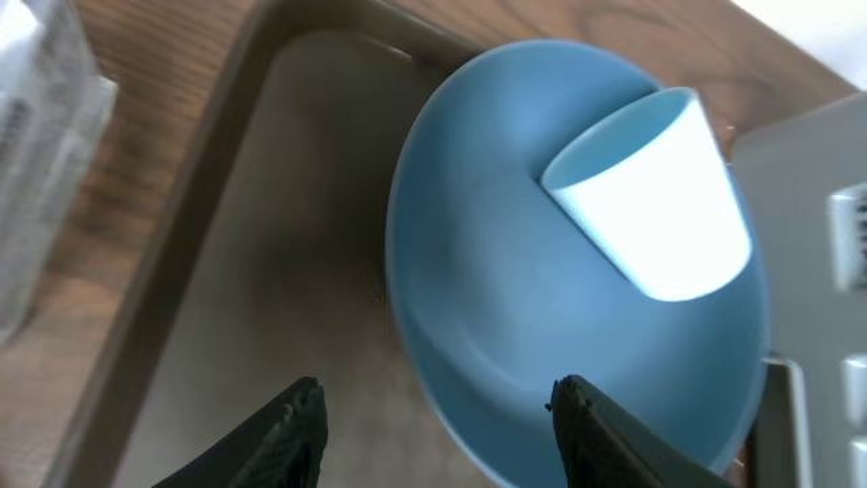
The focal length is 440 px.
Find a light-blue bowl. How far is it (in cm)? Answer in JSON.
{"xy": [522, 313], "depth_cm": 22.1}
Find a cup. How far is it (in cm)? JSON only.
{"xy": [637, 180], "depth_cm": 19.3}
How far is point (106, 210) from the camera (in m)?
0.16
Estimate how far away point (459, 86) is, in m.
0.18
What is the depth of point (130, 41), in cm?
17.5
